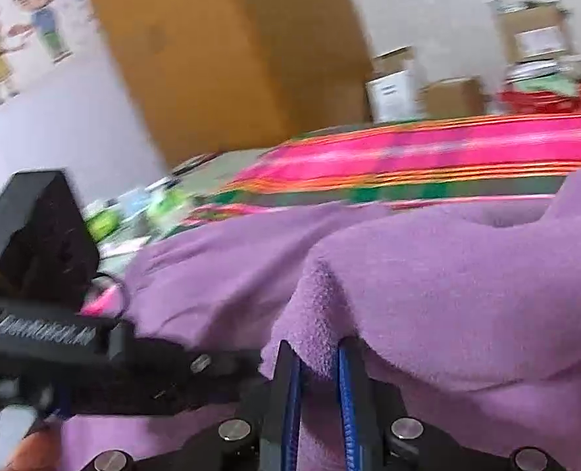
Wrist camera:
Which is at less depth: the spot at pixel (497, 47) or the spot at pixel (199, 276)? Answer: The spot at pixel (199, 276).
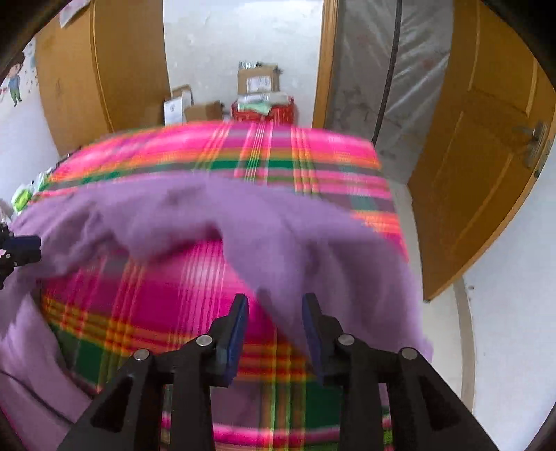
Which is at less depth: the spot at pixel (360, 229) or the spot at pixel (251, 91)? Answer: The spot at pixel (360, 229).
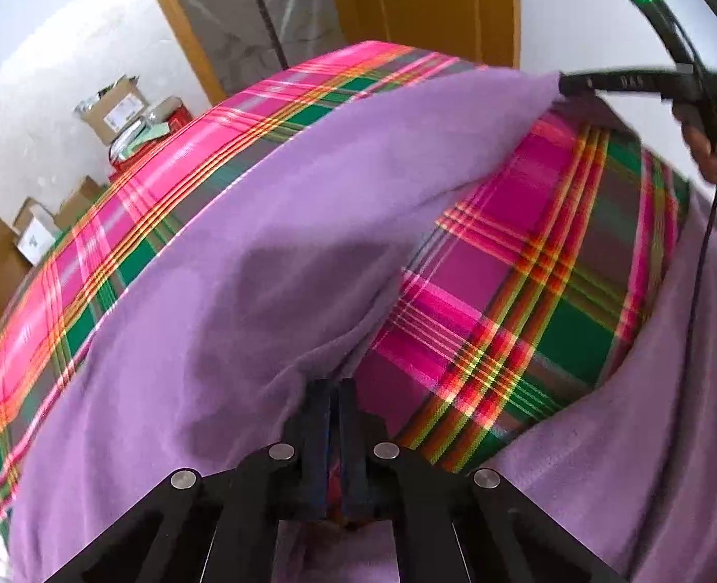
Which is at less depth: the spot at pixel (547, 85) or the spot at pixel (342, 565)? Answer: The spot at pixel (342, 565).
